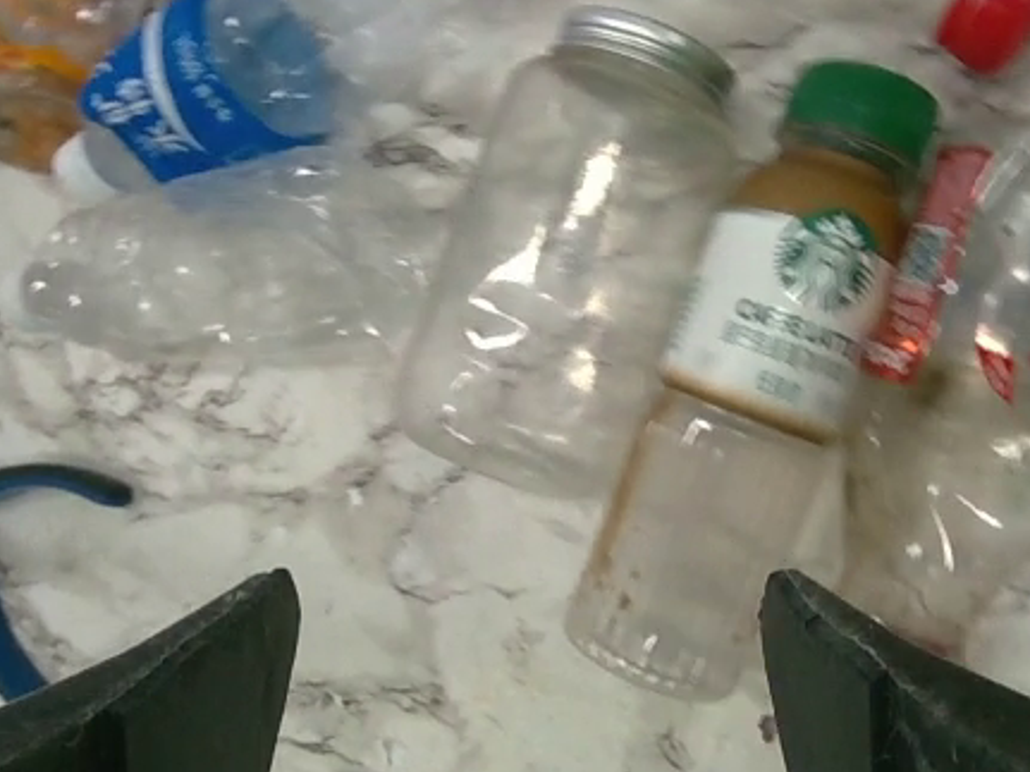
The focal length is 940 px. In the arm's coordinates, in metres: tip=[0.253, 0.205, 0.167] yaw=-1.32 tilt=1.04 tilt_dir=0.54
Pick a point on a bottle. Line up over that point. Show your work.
Bottle: at (722, 479)
Where the gripper would land: (724, 583)
Offset right in the picture ≈ 0.002 m
Offset up in the picture ≈ 0.026 m
Picture right, in the arm's axes = (cos(yaw), sin(yaw)) = (cos(-1.32), sin(-1.32)) = (0.248, -0.969)
Picture up, in the arm's axes = (-sin(yaw), cos(yaw)) = (0.969, 0.248)
Move = offset right × picture right + offset up × picture up = 0.002 × (0.248, -0.969) + 0.026 × (0.969, 0.248) = (0.026, 0.005) m
Goal = tip + move = (0.253, 0.205) + (0.026, 0.005) = (0.279, 0.210) m
Length of the move = √(0.026² + 0.005²) = 0.026 m
Lined up already (within 0.02 m)? 0.026 ≥ 0.02, so no
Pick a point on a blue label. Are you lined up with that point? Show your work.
Blue label: at (158, 94)
Where the gripper would land: (724, 583)
Offset right in the picture ≈ -0.191 m
Offset up in the picture ≈ 0.172 m
Picture right, in the arm's axes = (cos(yaw), sin(yaw)) = (cos(-1.32), sin(-1.32)) = (0.248, -0.969)
Picture up, in the arm's axes = (-sin(yaw), cos(yaw)) = (0.969, 0.248)
Move = offset right × picture right + offset up × picture up = -0.191 × (0.248, -0.969) + 0.172 × (0.969, 0.248) = (0.119, 0.228) m
Goal = tip + move = (0.253, 0.205) + (0.119, 0.228) = (0.372, 0.433) m
Length of the move = √(0.119² + 0.228²) = 0.257 m
Lined up (within 0.02 m)? 0.257 ≥ 0.02, so no
